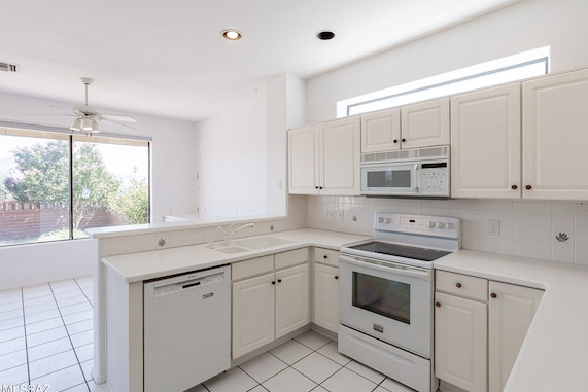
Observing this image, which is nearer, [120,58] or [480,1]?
[480,1]

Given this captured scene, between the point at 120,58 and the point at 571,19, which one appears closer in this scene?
the point at 571,19

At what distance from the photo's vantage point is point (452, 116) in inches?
86.6

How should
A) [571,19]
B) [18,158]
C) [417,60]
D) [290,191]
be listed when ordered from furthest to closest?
[18,158], [290,191], [417,60], [571,19]

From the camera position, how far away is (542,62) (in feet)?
7.12

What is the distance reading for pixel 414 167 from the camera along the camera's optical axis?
237 centimetres

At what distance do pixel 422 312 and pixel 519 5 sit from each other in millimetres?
2338

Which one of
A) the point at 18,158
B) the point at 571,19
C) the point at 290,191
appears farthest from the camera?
the point at 18,158

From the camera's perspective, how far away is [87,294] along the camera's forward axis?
3911 mm

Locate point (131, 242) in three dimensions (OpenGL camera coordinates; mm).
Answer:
(-1259, -357, -2274)

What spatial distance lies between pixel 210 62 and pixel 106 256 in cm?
219

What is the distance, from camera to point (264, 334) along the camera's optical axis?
244cm

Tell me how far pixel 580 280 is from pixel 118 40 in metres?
3.82

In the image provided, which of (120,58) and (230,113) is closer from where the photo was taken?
(120,58)

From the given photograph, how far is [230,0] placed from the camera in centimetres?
210

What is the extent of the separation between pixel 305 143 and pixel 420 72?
1.30 m

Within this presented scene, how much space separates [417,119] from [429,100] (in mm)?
168

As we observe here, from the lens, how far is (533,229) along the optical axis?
2.13 m

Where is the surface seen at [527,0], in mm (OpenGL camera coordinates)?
(1696, 1422, -2134)

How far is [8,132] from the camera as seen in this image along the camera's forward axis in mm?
4191

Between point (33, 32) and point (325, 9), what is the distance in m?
2.48

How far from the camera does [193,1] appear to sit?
6.89 feet

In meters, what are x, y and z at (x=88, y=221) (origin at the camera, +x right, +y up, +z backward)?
(-3.46, -0.43, -4.92)
